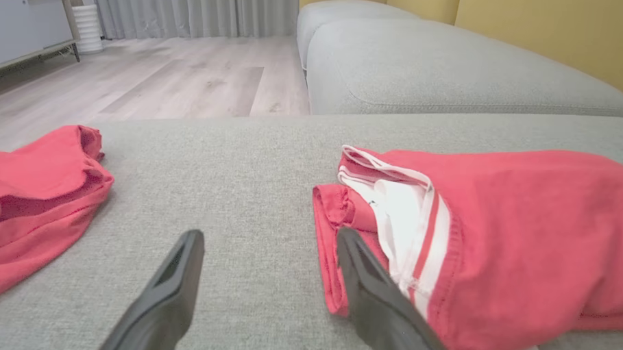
Taking depth into account, the spot at pixel (322, 227) and the spot at pixel (594, 263) are 13.5 cm apart.
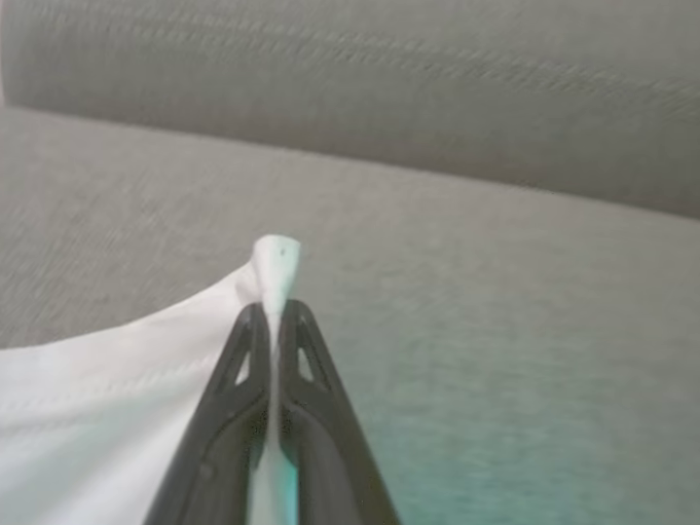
Taking depth into account, the spot at pixel (224, 26) and the spot at pixel (25, 81) are 13.5 cm apart.
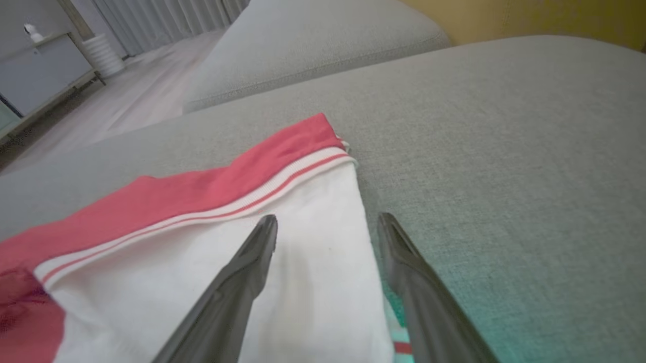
Taking depth into account, the spot at pixel (216, 301) and the spot at pixel (355, 213) are 7.2 cm apart.
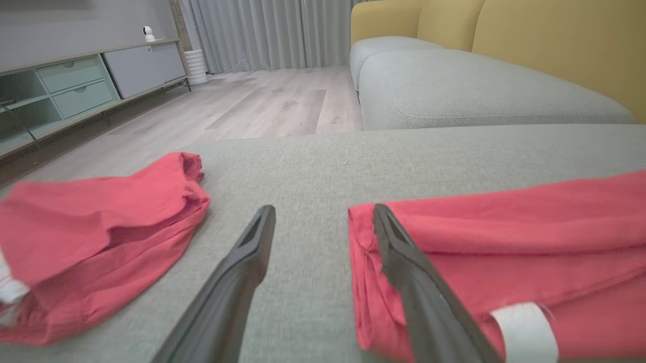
Taking depth into account, the spot at pixel (180, 118) and the spot at pixel (401, 241) are 211.1 cm apart.
